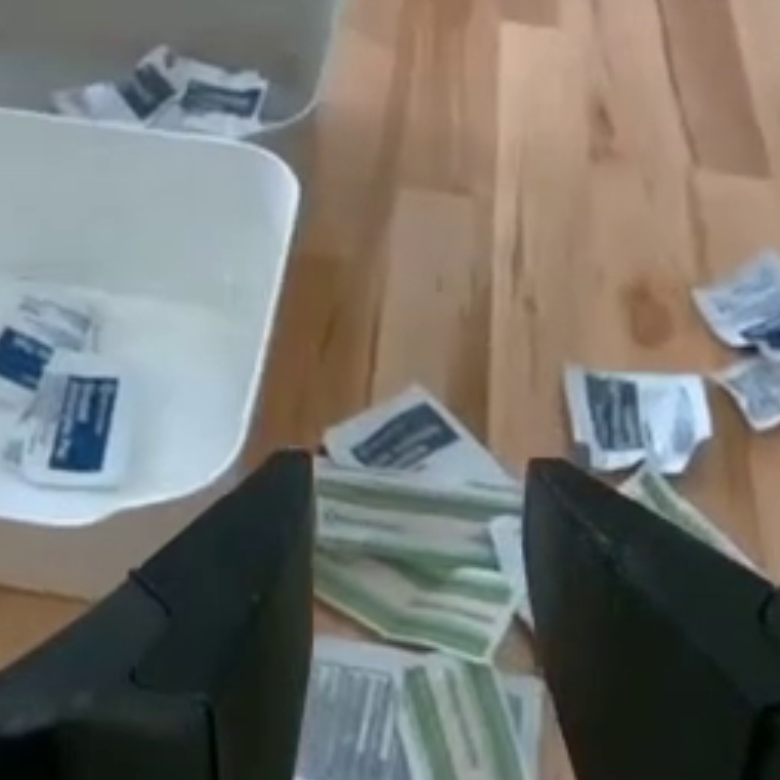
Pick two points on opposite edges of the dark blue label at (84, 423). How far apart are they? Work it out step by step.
True span ≈ 3.4 cm
Opposite edges: (75, 471), (94, 378)
Span in pixels = √((94 - 75)² + (471 - 378)²) = 95 px
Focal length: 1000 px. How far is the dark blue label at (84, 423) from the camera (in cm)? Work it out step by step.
Distance = focal length · true span / span in pixels = 1000 · 3.4 / 95 = 35.8 cm
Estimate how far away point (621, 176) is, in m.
0.46
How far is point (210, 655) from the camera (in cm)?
6.4
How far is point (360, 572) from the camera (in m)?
0.32
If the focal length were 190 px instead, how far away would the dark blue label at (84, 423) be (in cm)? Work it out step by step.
Distance = focal length · true span / span in pixels = 190 · 3.4 / 95 = 6.8 cm
